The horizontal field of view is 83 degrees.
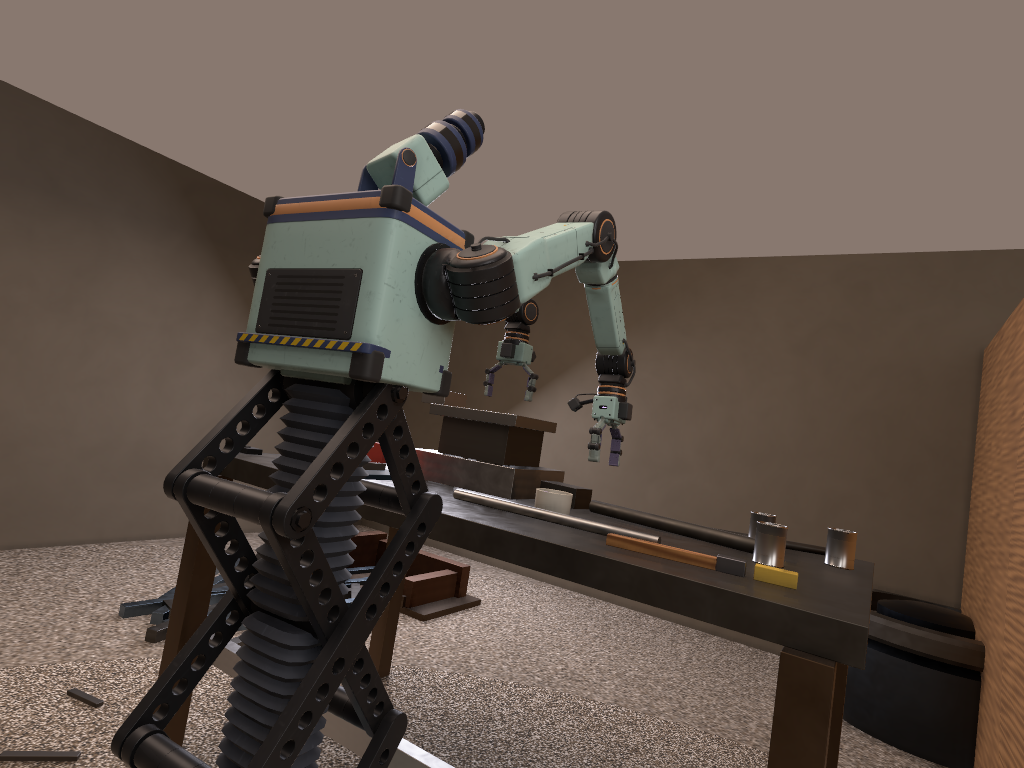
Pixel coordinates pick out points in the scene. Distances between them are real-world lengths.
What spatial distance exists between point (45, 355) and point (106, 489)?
85.9 cm

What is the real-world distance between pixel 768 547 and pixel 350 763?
4.538 ft

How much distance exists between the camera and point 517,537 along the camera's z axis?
3.748 feet

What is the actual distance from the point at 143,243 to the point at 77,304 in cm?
52.8

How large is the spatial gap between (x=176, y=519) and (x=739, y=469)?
3.68m

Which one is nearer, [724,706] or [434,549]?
[724,706]

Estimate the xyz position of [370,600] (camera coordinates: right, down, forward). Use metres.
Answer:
(-0.211, 0.323, 0.872)

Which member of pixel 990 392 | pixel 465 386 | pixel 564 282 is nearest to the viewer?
pixel 990 392

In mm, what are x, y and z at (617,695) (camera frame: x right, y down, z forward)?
(451, 1333, 2500)

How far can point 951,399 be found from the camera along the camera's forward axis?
3137 mm

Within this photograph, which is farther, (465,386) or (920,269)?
(465,386)

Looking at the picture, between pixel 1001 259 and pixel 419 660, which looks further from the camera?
pixel 1001 259

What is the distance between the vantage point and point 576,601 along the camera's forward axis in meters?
3.87

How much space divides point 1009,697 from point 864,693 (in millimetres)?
763

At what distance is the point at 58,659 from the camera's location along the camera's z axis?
6.807 feet

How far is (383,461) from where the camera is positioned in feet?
5.90

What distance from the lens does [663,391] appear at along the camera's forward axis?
13.061 ft

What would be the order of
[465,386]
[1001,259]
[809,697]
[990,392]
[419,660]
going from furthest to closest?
[465,386]
[1001,259]
[990,392]
[419,660]
[809,697]

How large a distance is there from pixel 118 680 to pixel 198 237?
2.80 m

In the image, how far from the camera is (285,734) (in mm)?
753

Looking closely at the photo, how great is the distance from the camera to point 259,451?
72.20 inches

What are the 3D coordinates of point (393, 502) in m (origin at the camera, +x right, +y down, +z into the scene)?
(-0.204, 0.204, 1.008)

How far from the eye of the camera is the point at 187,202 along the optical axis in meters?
3.77
